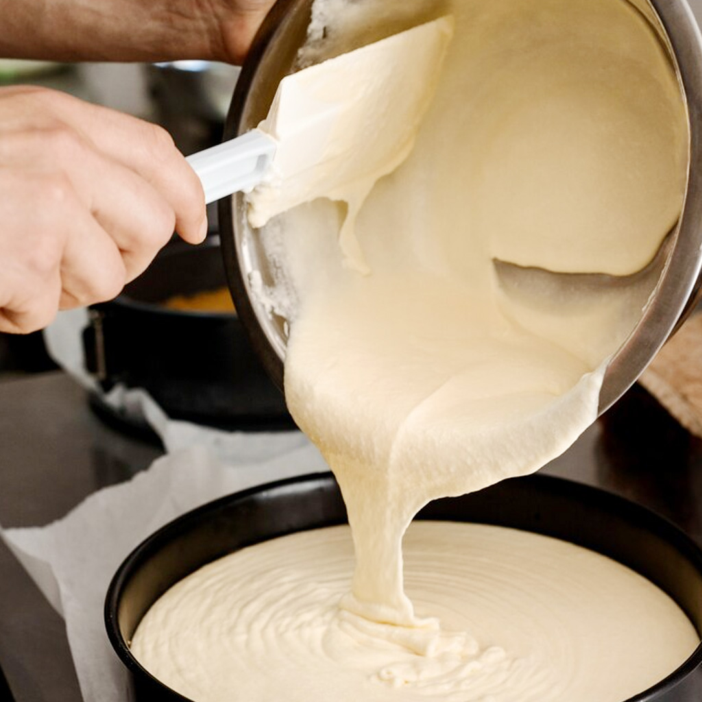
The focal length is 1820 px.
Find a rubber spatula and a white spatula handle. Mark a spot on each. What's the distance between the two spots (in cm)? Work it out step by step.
Rubber spatula: at (332, 122), depth ≈ 89.2 cm
White spatula handle: at (233, 164), depth ≈ 84.0 cm
Difference in the image plane ≈ 5.3 cm
Depth difference = 89.2 − 84.0 = 5.2 cm
Distance = √(difference in the image plane² + depth difference²) = √(5.3² + 5.2²) = 7.4 cm
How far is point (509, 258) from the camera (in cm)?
95.4
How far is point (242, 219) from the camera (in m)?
0.923
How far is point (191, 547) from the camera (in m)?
1.040
